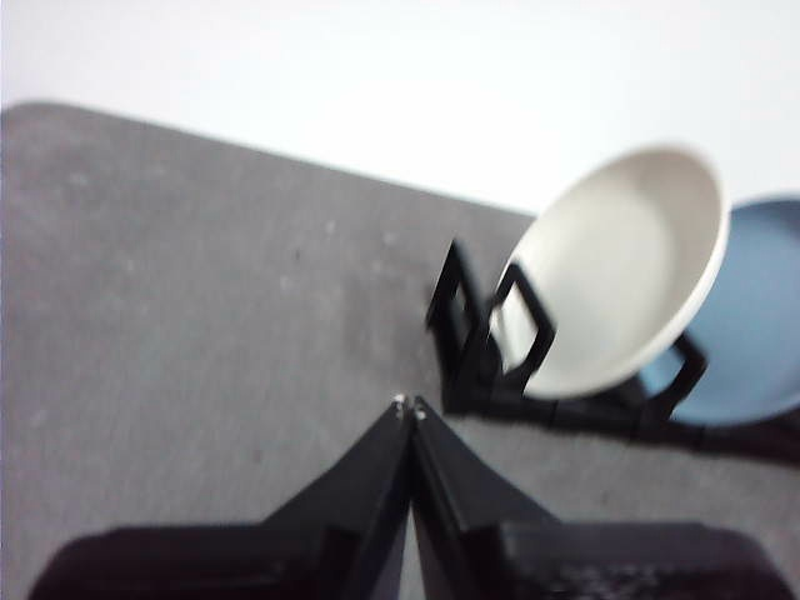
[request] How far do I shift left or right to line up with the light blue plate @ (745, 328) (centimeters)?
[reply] 26.0 cm right.
[request] Report the distance the light blue plate lies ahead of the fingertips along the gripper's heading. In centimeters, please.
[reply] 29.1 cm.
